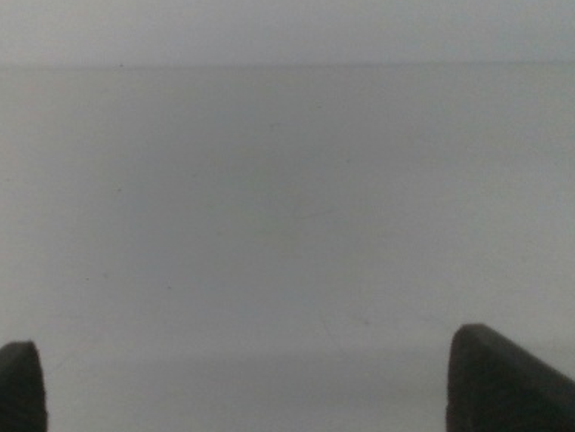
**Distance of the surface at [300, 21] from camera < 1 m? Return a boolean.**
True

**How far into the scene is the surface at [157, 409], counting from the camera?**
About 0.295 m

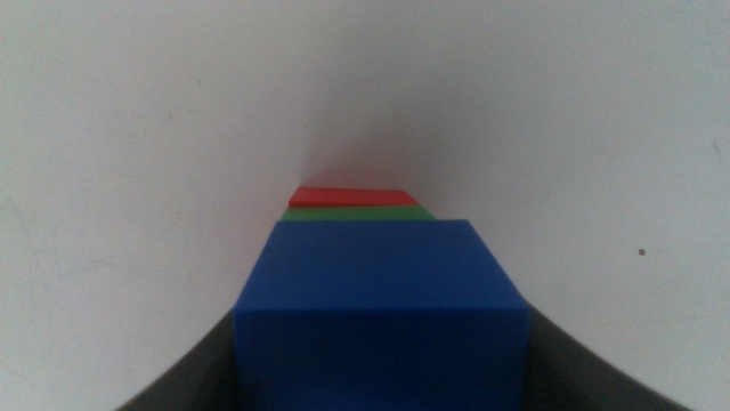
**Distance of the surface at [704, 346] from camera < 0.5 m? Return a boolean.**
True

**How far into the scene is the surface at [62, 279], counting from the camera?**
About 0.237 m

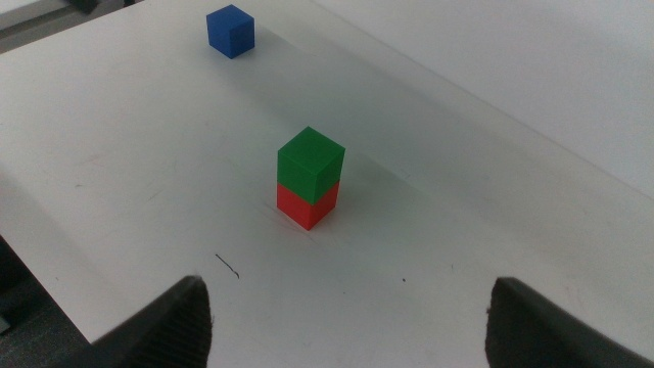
**Distance of the surface at [334, 238] from camera < 0.68 m? Return a boolean.**
True

**How far into the scene is the surface at [122, 295], counting from the camera?**
About 0.461 m

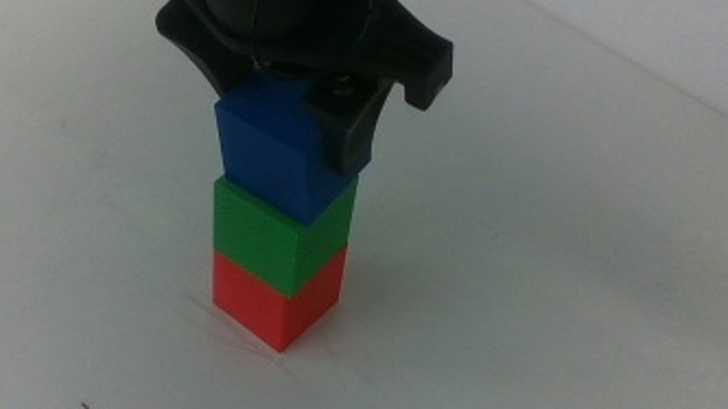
**Distance of the surface at [62, 353] from camera < 1.1 m? Return a boolean.**
True

**How far into the scene is the surface at [593, 361], counting from the camera?**
About 0.547 m

